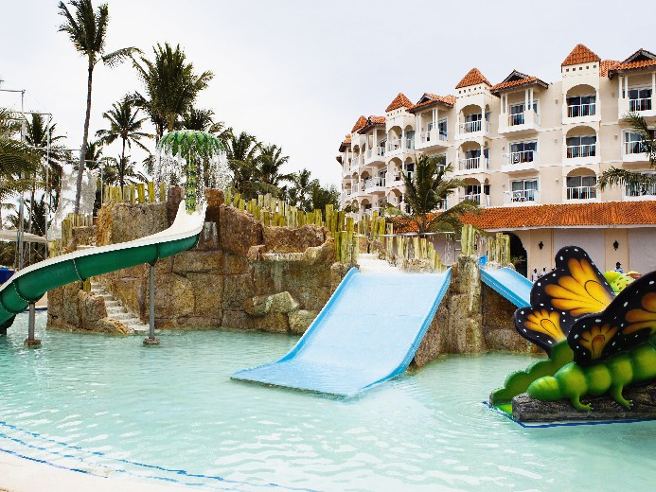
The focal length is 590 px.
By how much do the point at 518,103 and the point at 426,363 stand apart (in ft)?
84.4

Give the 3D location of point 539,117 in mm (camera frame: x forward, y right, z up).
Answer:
(30461, 10982, 6672)

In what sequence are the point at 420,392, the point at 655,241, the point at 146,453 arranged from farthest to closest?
the point at 655,241 → the point at 420,392 → the point at 146,453

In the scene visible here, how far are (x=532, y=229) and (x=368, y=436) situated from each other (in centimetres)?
2444

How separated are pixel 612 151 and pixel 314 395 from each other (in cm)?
2638

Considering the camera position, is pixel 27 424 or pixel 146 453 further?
pixel 27 424

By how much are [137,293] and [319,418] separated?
30.9 ft

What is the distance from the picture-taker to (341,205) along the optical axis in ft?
165

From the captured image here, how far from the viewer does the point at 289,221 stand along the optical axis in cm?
1529

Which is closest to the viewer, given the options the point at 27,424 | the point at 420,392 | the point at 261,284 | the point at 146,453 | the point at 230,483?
the point at 230,483

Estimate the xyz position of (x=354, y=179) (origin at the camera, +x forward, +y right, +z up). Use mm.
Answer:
(45757, 2065, 5192)

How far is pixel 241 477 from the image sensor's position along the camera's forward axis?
428 cm

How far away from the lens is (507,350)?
34.5 feet

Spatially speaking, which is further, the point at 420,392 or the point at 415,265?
the point at 415,265

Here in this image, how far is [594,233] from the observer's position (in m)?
26.7

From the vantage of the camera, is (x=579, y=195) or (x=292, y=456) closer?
(x=292, y=456)

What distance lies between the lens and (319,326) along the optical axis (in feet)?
32.8

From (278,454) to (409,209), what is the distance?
30802 mm

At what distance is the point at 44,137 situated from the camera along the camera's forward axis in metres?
35.5

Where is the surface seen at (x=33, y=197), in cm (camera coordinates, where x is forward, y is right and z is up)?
(3254, -1616, 268)

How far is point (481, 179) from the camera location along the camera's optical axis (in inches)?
1254

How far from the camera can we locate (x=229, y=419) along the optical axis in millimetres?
5916

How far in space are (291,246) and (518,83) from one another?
20.9 metres
